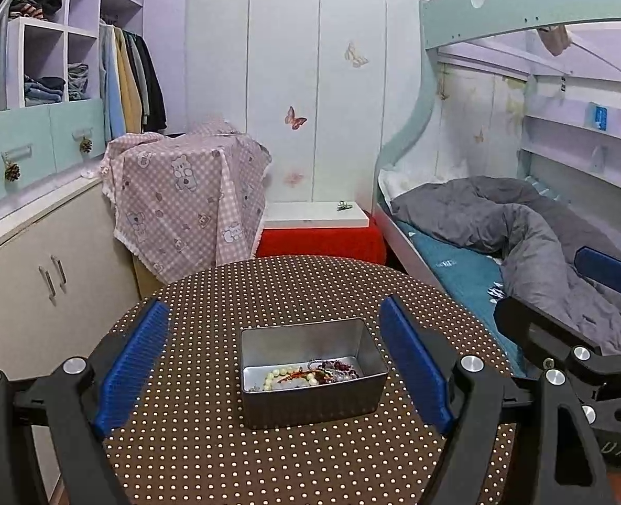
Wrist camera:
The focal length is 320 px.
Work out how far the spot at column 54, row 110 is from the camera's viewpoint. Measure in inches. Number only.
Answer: 28.1
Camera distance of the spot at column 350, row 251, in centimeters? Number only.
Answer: 167.0
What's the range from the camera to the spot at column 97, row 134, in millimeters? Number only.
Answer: 992
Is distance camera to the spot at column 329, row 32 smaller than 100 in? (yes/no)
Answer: yes
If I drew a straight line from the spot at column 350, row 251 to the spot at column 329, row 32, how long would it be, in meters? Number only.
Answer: 1.191
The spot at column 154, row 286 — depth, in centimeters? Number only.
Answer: 125.7
